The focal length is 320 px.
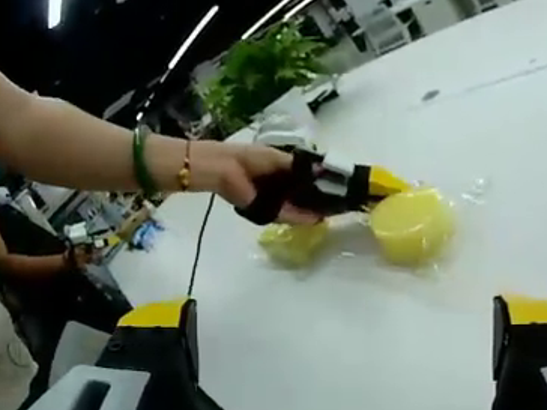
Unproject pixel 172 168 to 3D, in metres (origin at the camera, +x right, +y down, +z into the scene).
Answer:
(-0.103, -0.033, 0.306)

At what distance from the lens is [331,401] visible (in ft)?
0.724

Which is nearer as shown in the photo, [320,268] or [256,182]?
[256,182]

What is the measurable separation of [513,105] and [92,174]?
1.685ft

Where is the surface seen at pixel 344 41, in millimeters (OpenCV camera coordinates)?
(1013, -2490, 4282)

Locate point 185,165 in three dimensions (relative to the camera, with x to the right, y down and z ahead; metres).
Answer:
(-0.089, -0.037, 0.310)

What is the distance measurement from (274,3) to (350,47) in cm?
162.4

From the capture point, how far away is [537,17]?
44.9 centimetres

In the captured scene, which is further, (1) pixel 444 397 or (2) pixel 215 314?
(2) pixel 215 314

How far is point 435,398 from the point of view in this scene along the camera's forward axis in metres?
0.164

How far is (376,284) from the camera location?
0.946 ft

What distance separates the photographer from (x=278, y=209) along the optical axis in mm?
336

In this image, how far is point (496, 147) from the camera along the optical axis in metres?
0.293

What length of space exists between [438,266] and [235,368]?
247mm

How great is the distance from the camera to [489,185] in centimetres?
26.6

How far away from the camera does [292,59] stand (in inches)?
31.53

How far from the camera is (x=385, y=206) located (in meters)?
0.304

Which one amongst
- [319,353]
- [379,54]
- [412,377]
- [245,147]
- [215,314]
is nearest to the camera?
[412,377]

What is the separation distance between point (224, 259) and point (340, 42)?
15.217ft

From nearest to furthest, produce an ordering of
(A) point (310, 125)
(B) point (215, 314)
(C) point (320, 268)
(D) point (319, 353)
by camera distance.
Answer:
(D) point (319, 353) < (C) point (320, 268) < (B) point (215, 314) < (A) point (310, 125)

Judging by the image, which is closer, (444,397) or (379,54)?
(444,397)

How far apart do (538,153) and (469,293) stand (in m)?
0.171

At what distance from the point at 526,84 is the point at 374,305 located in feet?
1.244
